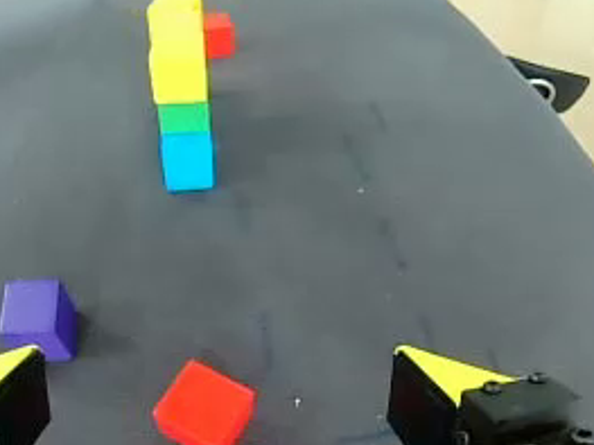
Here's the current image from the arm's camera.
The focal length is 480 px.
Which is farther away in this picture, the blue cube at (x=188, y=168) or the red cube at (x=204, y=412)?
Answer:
The farther one is the blue cube.
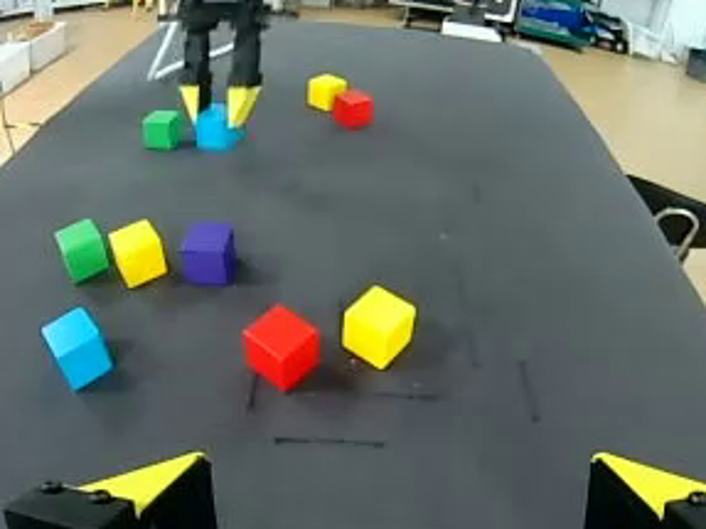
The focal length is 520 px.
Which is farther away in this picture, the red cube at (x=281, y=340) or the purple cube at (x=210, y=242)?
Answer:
The farther one is the purple cube.
